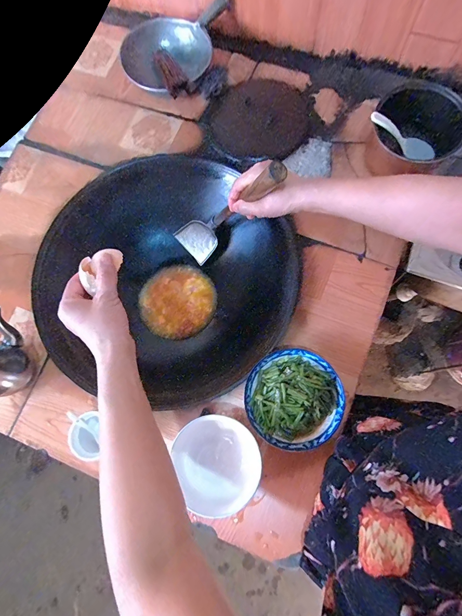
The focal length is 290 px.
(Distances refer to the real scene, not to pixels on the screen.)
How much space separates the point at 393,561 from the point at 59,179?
0.852m

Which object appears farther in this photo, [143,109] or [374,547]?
[143,109]

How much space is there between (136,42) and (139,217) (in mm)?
387

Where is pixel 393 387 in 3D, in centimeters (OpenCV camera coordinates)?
(68.2, 33.6, 118.3)

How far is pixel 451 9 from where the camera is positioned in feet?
1.953

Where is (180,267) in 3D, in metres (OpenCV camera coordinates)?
(-0.128, -0.099, 0.778)

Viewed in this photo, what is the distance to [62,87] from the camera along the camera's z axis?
0.785 metres

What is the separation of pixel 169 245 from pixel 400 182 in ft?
1.792

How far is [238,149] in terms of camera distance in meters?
0.687

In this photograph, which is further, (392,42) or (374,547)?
(392,42)

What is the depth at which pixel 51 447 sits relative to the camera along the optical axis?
1.837 ft

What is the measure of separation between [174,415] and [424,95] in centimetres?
78.9

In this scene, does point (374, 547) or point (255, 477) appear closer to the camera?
point (374, 547)

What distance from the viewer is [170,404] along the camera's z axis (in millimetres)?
563

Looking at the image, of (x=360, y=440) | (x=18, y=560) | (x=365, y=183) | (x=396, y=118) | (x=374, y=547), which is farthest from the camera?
(x=18, y=560)

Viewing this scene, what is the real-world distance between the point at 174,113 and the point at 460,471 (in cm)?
84.9

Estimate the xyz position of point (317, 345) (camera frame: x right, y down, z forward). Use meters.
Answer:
(0.174, 0.079, 0.574)

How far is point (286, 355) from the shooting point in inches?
21.55

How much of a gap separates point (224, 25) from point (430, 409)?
37.85 inches

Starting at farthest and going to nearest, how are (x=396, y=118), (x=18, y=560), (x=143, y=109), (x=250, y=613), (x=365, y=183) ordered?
(x=18, y=560) > (x=250, y=613) > (x=143, y=109) > (x=396, y=118) > (x=365, y=183)

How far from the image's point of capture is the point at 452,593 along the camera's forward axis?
143 mm

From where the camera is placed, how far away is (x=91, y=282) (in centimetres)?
37.0

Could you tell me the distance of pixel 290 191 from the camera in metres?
0.414
